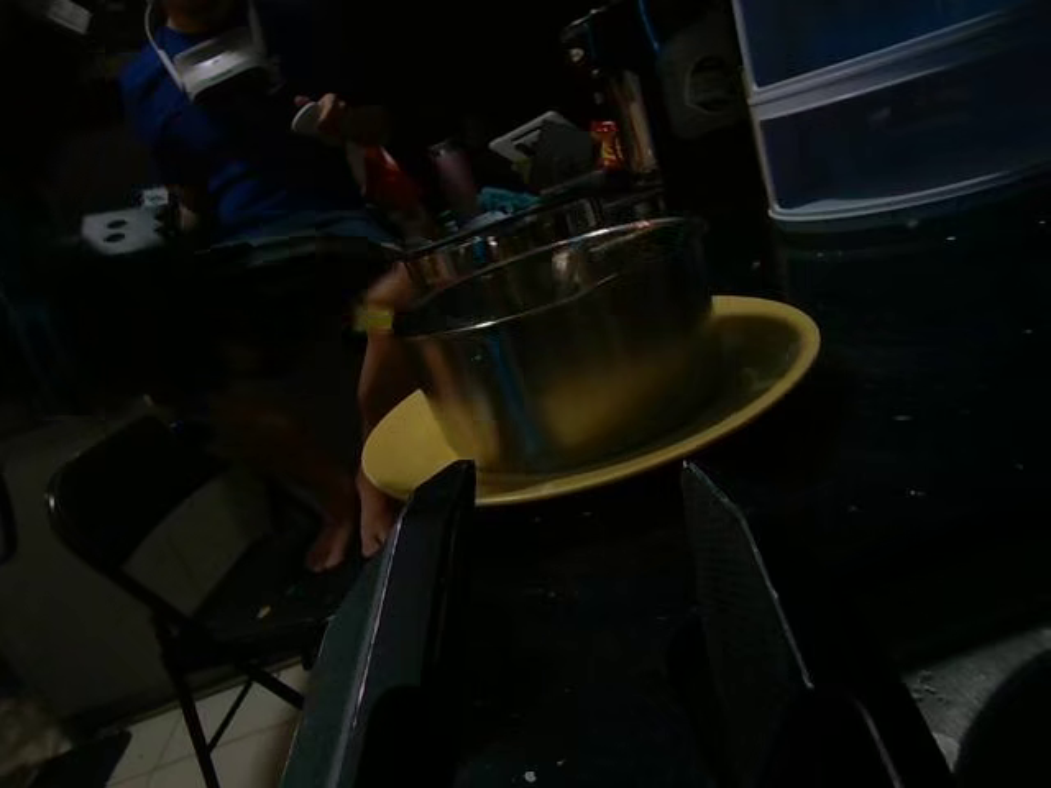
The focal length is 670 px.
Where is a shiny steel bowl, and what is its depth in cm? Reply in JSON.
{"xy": [560, 357], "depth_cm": 23.9}
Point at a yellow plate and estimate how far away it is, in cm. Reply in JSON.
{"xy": [772, 340], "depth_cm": 28.0}
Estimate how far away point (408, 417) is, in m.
0.323
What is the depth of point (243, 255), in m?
0.240
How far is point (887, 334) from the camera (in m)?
0.299
